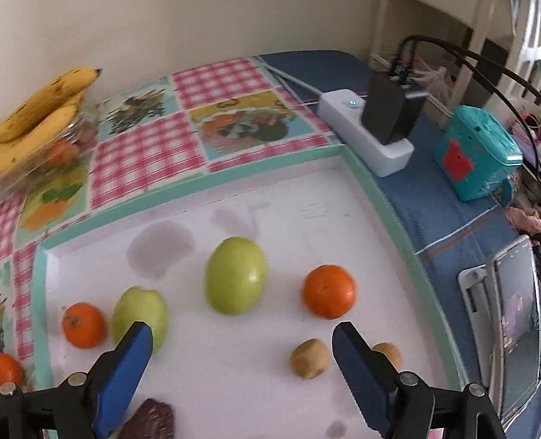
Measured from the camera, pixel (189, 46) is 340 millimeters away.
Compared with pixel (116, 337), pixel (248, 340) is farther from the lens by 30 millimeters.
Between pixel (243, 269) and pixel (304, 258), the lens is nearest to pixel (243, 269).
